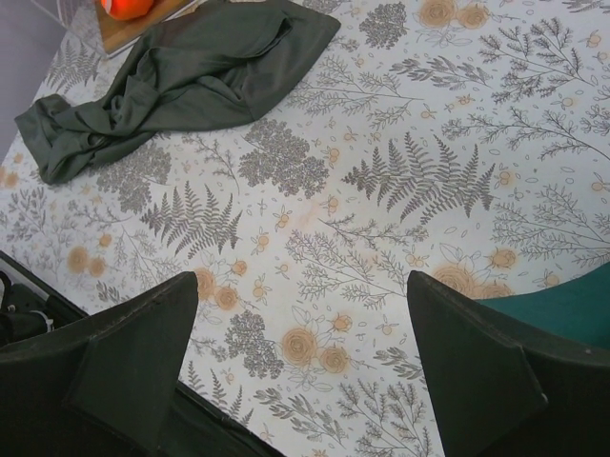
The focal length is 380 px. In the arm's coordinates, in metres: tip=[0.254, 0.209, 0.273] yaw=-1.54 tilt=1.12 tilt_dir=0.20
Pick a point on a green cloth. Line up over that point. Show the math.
Green cloth: pixel (211, 69)
Going straight down, the gripper lands at: (388, 303)
Offset right in the image ≈ -0.210 m
Offset up in the image ≈ 0.303 m
Image right, in the arm's axes = (cos(yaw), sin(yaw)) = (cos(-1.54), sin(-1.54)) = (0.031, -1.000)
Image up, in the arm's axes = (-sin(yaw), cos(yaw)) = (1.000, 0.031)
Move = offset right * image right + offset up * image up = -0.210 * (0.031, -1.000) + 0.303 * (1.000, 0.031) = (0.296, 0.219) m
New position = tip + move = (0.254, 0.209) + (0.296, 0.219) = (0.550, 0.428) m
Length of the move = sqrt(0.296^2 + 0.219^2) = 0.368 m
Already lined up (within 0.02 m)? 0.368 >= 0.02, so no
